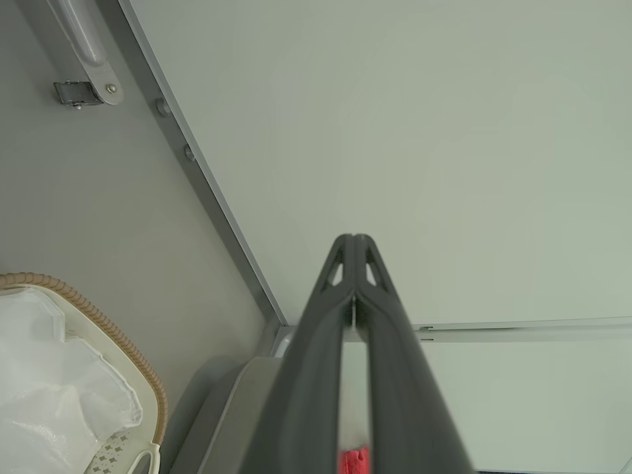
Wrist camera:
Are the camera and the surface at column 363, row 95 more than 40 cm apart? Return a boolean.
True

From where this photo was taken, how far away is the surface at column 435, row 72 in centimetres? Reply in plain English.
Close to 47.7 cm.

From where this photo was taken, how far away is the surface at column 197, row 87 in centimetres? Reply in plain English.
Its depth is about 58.2 cm.

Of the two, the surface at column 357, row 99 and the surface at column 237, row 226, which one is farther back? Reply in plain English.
the surface at column 237, row 226

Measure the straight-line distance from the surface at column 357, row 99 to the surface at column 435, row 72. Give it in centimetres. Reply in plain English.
Somewhere around 13.1 cm.

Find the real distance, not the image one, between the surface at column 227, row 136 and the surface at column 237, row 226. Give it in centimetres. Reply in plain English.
Approximately 21.4 cm.

